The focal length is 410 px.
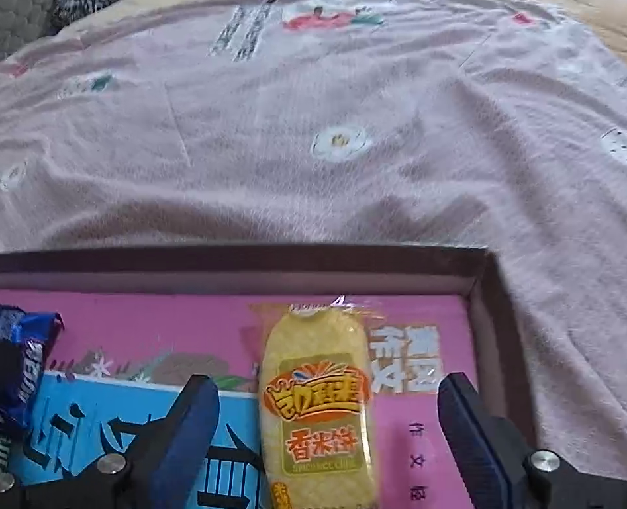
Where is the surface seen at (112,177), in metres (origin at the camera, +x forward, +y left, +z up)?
(0.249, 0.136, 0.054)

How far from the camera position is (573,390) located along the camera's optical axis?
0.470ft

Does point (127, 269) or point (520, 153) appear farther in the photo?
point (520, 153)

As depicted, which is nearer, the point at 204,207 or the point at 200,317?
the point at 200,317

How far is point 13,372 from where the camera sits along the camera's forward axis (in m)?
0.14

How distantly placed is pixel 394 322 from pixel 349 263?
33mm

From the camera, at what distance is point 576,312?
0.546 ft

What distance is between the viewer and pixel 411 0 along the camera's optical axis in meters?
0.47

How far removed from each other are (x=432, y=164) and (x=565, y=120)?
0.14 m

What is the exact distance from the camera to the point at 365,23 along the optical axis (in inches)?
15.66

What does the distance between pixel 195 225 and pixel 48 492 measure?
164mm

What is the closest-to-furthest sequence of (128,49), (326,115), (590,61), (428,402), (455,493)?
(455,493) → (428,402) → (326,115) → (590,61) → (128,49)

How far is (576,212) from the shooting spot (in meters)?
0.20

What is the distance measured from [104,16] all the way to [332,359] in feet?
2.86

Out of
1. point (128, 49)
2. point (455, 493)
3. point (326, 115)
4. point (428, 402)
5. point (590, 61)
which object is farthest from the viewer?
point (128, 49)

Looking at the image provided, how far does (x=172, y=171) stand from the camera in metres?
0.24

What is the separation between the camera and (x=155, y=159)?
25.5 cm

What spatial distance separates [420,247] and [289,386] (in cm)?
7.9

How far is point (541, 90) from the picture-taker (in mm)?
289

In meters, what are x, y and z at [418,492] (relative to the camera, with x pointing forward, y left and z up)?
(0.129, -0.038, -0.088)

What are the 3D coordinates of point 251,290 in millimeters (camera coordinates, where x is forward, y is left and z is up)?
(186, 28, -17)

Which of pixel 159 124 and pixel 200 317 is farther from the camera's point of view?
pixel 159 124
